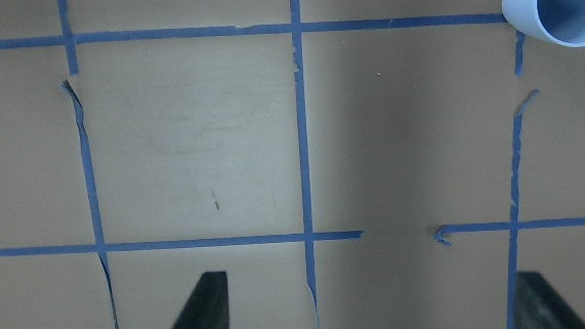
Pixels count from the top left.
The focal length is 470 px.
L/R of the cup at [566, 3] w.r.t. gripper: right
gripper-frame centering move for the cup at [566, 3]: right 22.3 centimetres / up 13.2 centimetres
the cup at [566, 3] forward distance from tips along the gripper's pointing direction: 33.9 centimetres
